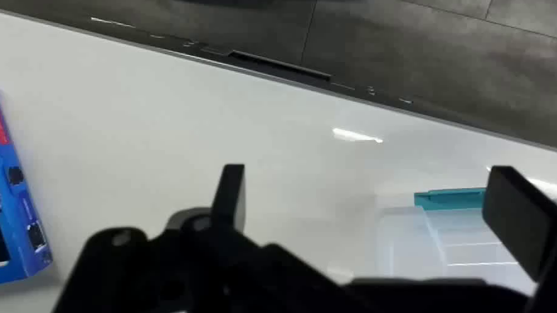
1. please estimate depth for point <217, 112>
(Unit: m) Leave out the unit.
0.437
2. distance from camera to the floor at <423, 47>? (Unit: m) Leave out the unit.
1.103
3. When you look at this photo, can you tell me which of the two, point <403, 17> or point <277, 121>, is positioned farther away from the camera that took it?
point <403, 17>
4. depth check: point <458, 167> vs point <353, 68>, which is farther
point <353, 68>
